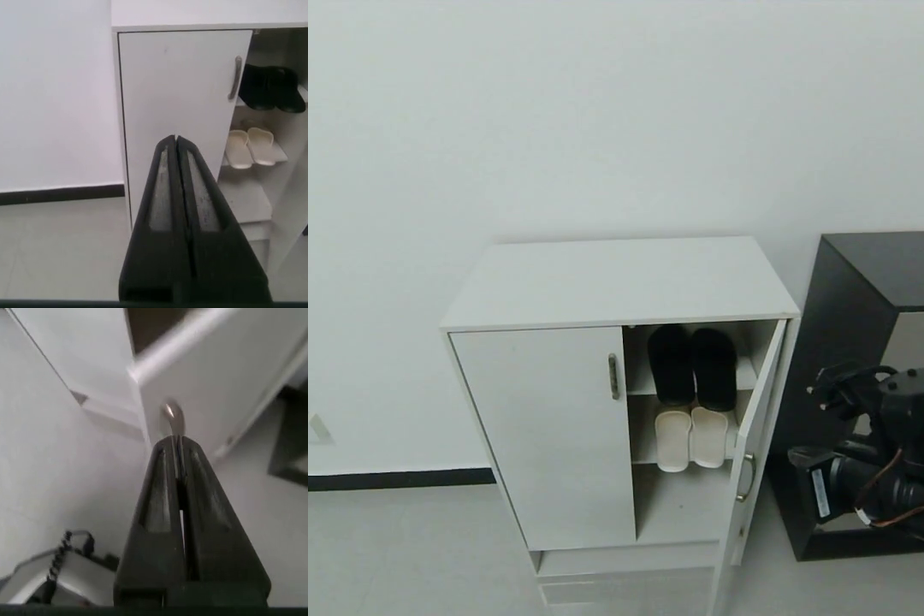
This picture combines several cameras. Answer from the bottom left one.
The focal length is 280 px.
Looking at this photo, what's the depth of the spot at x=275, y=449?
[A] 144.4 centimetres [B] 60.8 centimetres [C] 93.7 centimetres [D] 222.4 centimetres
[C] 93.7 centimetres

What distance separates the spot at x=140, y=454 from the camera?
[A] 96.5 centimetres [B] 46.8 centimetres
[A] 96.5 centimetres

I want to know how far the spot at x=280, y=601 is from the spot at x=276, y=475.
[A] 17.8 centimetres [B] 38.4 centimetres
[B] 38.4 centimetres

